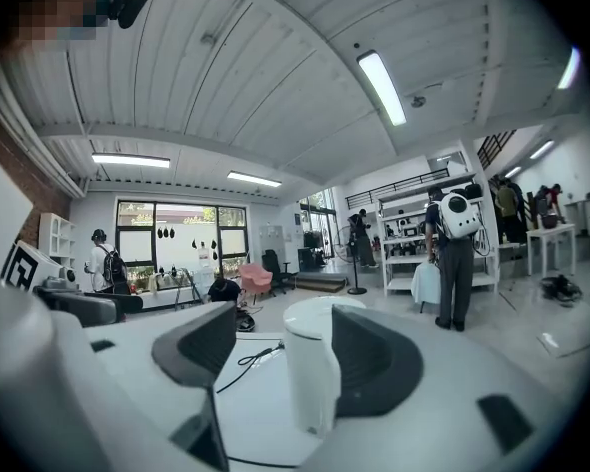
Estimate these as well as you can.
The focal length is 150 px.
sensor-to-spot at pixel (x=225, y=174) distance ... 9.8 ft
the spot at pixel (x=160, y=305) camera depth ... 8.1 ft
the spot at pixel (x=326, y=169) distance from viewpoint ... 11.3 ft
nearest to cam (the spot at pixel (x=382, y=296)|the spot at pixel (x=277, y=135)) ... the spot at pixel (x=277, y=135)
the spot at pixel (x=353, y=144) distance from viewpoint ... 8.2 ft
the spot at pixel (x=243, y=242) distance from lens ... 14.7 ft
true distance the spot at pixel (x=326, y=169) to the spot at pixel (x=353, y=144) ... 3.3 ft
